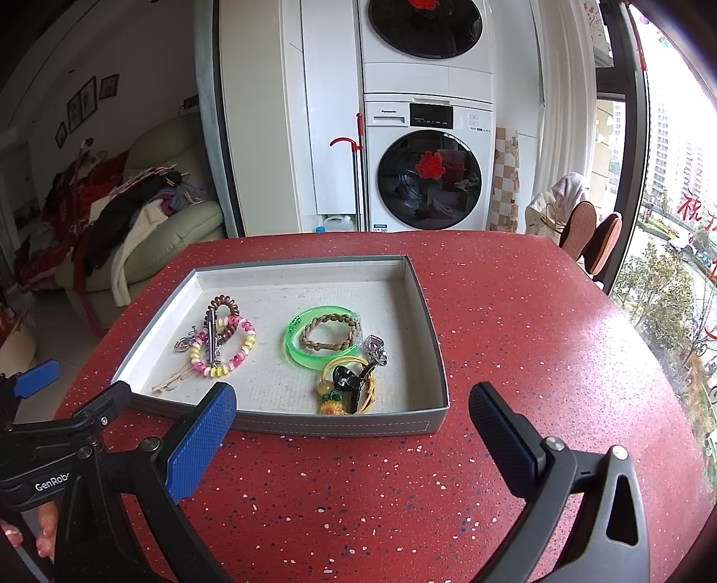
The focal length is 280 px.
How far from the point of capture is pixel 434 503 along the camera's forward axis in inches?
5.47

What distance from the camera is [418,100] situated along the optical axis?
915 mm

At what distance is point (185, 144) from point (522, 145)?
5.970 feet

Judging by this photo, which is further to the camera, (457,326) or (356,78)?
(356,78)

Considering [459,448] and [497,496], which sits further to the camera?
[459,448]

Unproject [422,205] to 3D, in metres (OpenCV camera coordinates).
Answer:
(0.339, -0.477, 1.219)

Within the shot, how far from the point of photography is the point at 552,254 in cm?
39.4

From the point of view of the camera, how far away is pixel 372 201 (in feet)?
4.074

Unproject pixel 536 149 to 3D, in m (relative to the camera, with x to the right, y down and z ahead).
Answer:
(1.002, -0.847, 1.055)

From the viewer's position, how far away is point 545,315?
0.273 metres

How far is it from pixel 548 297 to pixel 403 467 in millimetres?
292

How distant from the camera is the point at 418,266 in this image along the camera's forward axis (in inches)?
14.72

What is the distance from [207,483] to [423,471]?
0.155 m

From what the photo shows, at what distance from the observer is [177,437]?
0.205 ft

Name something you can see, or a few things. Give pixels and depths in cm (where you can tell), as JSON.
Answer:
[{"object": "pink-yellow coil bracelet", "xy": [245, 349]}, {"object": "green bangle", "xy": [296, 355]}, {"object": "braided bracelet", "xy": [330, 339]}, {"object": "red speckled table", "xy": [537, 335], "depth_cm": 24.9}, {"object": "yellow-black hair tie", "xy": [347, 389]}, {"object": "grey tray", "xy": [339, 426], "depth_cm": 17.1}]

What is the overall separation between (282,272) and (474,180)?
114.7cm

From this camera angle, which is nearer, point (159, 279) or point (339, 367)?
point (339, 367)

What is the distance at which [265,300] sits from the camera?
32.0cm
